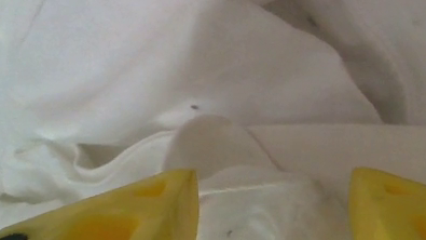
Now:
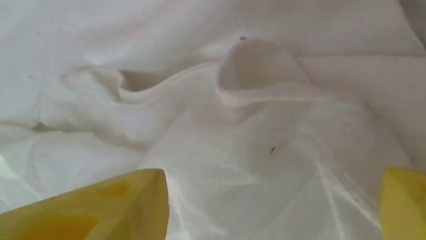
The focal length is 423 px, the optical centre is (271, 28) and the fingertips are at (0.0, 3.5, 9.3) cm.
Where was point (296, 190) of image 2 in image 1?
out of view
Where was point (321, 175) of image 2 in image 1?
out of view
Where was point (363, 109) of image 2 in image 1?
[314, 190]
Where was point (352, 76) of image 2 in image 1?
[303, 149]
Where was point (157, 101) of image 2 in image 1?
[117, 175]
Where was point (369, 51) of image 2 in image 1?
[319, 118]
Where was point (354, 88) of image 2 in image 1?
[304, 164]
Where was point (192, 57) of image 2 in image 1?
[146, 128]
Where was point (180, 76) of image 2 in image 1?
[136, 148]
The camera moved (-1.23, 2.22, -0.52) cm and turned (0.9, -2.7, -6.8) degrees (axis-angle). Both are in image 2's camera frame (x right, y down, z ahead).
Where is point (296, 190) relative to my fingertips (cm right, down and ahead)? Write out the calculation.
In image 1: out of view, so can't triangulate
Depth by eye ≈ 11.5 cm
Right of the camera = (x - centre x) * depth / focal length = (296 - 271) * 11.5 / 423 = 0.7 cm
Down from the camera = (y - centre y) * depth / focal length = (190 - 28) * 11.5 / 423 = 4.4 cm
From the fingertips = (right, down, depth) - fingertips = (0.7, 4.4, 11.5) - (0.0, 3.5, 9.3) = (0.7, 0.9, 2.2) cm
Is that point where the fingertips would close? no
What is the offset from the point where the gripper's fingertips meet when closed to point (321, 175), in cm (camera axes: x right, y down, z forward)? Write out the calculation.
In image 1: out of view, so can't triangulate
Depth by eye ≈ 10.9 cm
Right of the camera = (x - centre x) * depth / focal length = (321 - 271) * 10.9 / 423 = 1.3 cm
Down from the camera = (y - centre y) * depth / focal length = (175 - 28) * 10.9 / 423 = 3.8 cm
From the fingertips = (right, down, depth) - fingertips = (1.3, 3.8, 10.9) - (0.0, 3.5, 9.3) = (1.3, 0.3, 1.6) cm
Is that point where the fingertips would close? maybe
